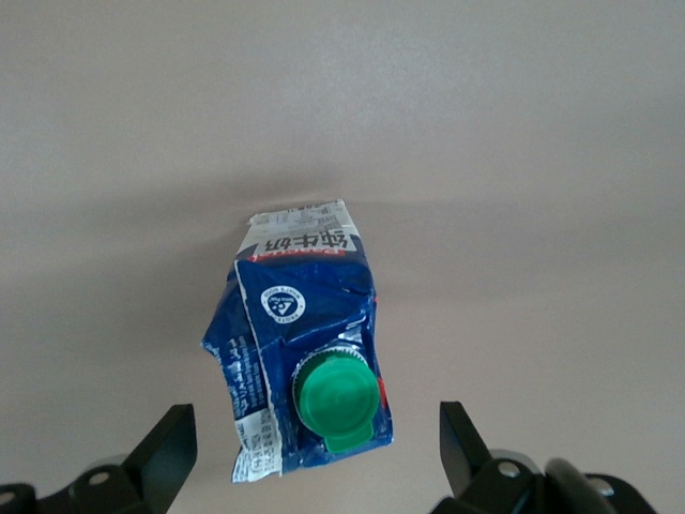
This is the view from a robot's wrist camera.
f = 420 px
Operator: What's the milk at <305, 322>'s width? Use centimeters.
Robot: Somewhere near 6.1 cm.
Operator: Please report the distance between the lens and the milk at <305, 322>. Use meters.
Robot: Depth: 0.155 m.
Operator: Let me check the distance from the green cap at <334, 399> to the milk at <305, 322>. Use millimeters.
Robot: Looks like 30 mm.
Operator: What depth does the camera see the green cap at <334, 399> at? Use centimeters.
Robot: Roughly 15.0 cm from the viewpoint.
